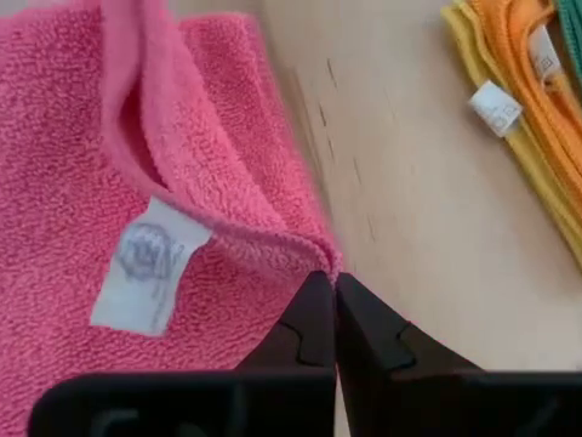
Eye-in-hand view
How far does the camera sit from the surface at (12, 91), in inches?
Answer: 5.6
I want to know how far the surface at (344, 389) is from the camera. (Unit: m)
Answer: 0.090
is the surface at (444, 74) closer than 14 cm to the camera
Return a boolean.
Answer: False
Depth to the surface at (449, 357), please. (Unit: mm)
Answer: 62
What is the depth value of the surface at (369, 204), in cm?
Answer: 16.8
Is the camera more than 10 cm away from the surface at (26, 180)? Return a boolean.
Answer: True
